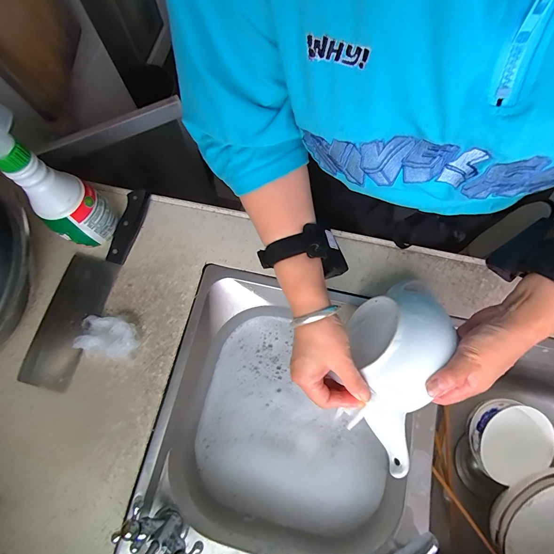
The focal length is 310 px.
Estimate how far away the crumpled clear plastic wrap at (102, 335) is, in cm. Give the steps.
Edge pixels: (72, 344), (139, 343)
True size ≈ 8.8 cm
Size in pixels = √((139 - 72)² + (344 - 343)²) = 67 px
Depth = focal length × true size / size in pixels = 310 × 8.8 / 67 = 40.7 cm
